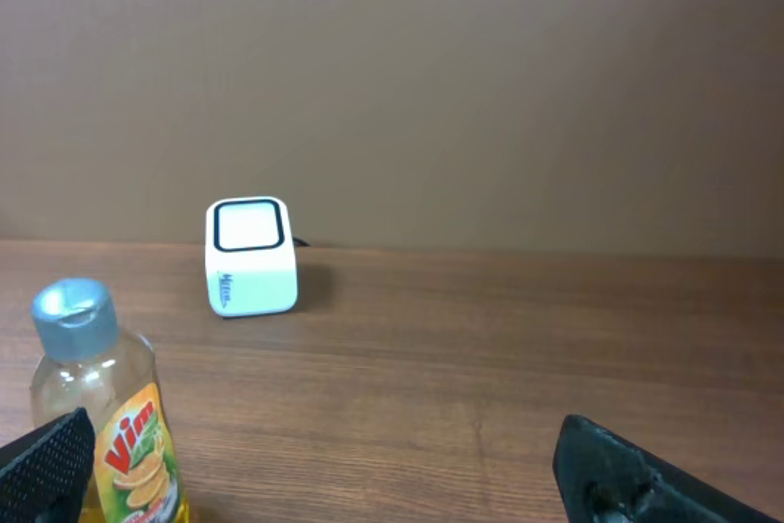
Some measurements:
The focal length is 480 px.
Prompt: Is the white rounded-rectangular scanner beyond where the jaws end up after a 20 centimetres advance along their pointing direction? (yes/no)
Response: yes

Prompt: Find the left/right offset of the white rounded-rectangular scanner relative to the tips of the gripper. Use centimeters. No need to be exact.
Response: left by 8 centimetres

